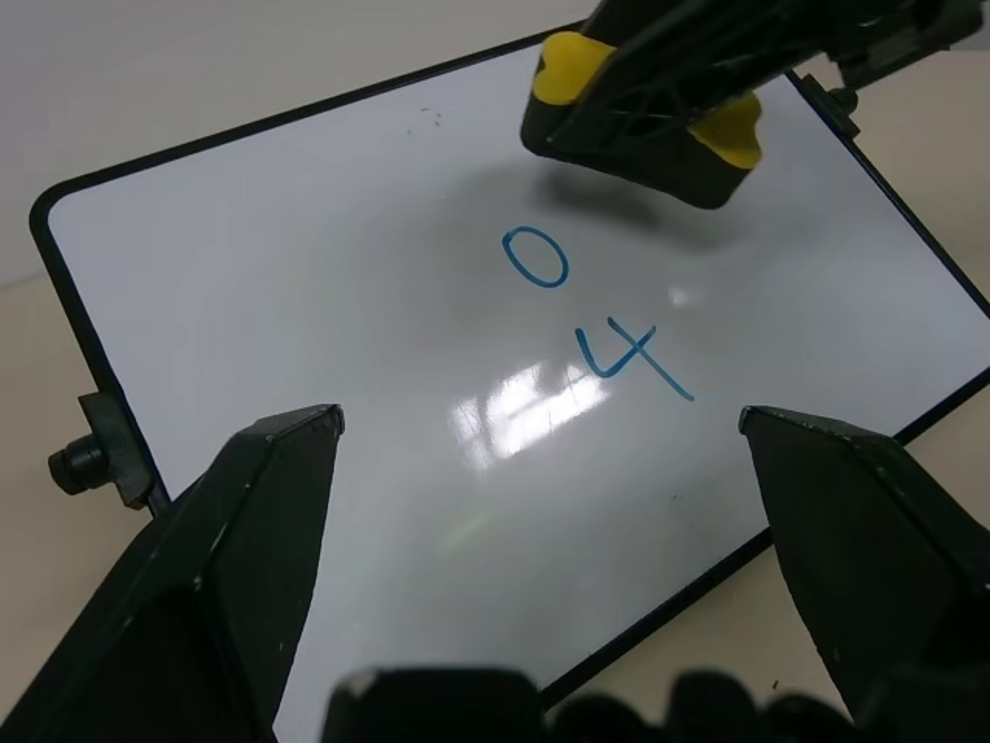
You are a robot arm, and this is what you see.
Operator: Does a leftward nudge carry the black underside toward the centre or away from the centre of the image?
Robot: toward the centre
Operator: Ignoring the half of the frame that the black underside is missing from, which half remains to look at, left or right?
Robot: right
